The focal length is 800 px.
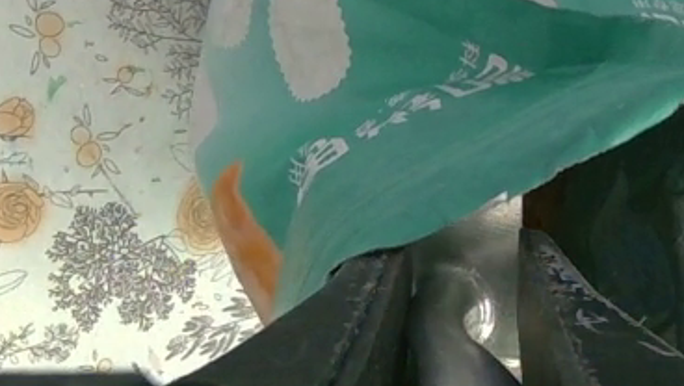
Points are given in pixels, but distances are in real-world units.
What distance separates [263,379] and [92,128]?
1.089 feet

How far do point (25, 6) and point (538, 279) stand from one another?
309mm

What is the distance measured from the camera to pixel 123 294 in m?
0.41

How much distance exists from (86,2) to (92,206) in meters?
0.09

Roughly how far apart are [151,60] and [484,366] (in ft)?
1.11

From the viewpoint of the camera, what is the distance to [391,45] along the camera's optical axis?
8.71 inches

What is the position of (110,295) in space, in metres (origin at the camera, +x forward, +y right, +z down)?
(0.409, -0.108, 0.049)

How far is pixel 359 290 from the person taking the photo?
0.361 ft

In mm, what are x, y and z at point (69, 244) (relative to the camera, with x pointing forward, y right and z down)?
(389, -121, 22)

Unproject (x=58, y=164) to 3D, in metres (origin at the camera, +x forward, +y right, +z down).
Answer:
(0.381, -0.124, -0.014)

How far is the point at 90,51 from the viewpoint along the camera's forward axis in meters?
0.39

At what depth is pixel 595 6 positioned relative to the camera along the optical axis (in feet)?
0.60

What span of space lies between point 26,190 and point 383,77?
0.21 meters

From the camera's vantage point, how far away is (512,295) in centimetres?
14.1

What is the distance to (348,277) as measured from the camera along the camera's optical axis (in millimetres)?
117

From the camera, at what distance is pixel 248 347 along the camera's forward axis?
93mm

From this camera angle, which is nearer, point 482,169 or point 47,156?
point 482,169

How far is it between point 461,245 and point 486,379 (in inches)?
1.93

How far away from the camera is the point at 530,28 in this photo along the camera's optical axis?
0.19 meters
